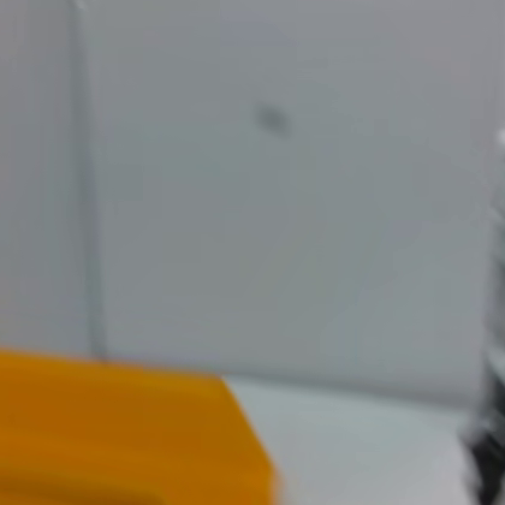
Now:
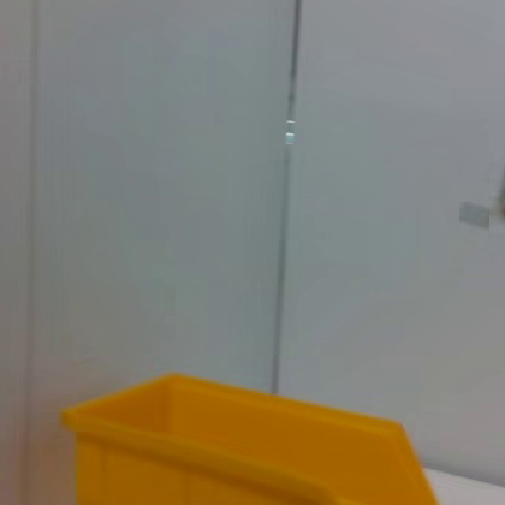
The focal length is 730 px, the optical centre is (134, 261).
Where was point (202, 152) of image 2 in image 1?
out of view
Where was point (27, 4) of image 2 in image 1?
out of view
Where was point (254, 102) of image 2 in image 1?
[30, 4]
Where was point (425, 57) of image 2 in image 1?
out of view
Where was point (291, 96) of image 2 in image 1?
out of view
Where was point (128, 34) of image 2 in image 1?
out of view
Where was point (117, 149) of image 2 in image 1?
out of view
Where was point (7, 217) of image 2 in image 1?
out of view
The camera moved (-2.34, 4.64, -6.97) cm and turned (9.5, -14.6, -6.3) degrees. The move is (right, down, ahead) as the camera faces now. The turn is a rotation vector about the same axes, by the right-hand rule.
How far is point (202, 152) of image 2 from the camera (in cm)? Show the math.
In image 1: out of view, so can't triangulate
Depth by eye ≈ 68.6 cm
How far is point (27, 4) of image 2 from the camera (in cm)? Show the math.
In image 1: out of view, so can't triangulate
Depth by eye ≈ 49.5 cm
